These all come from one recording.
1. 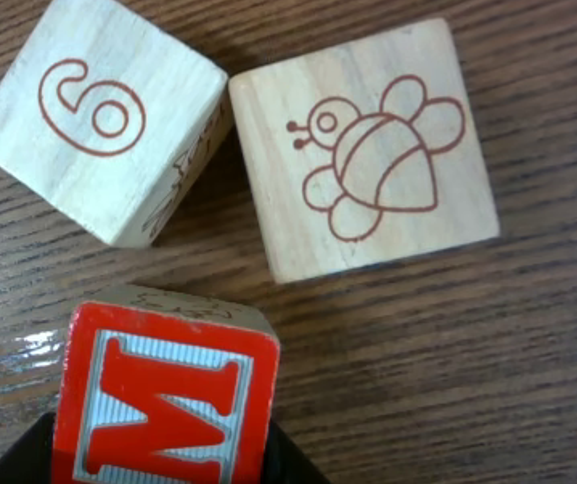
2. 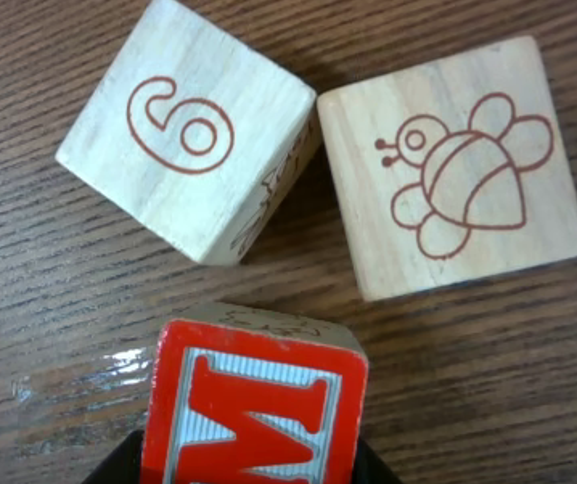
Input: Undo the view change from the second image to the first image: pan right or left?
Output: Left.
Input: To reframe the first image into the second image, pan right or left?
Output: Left.
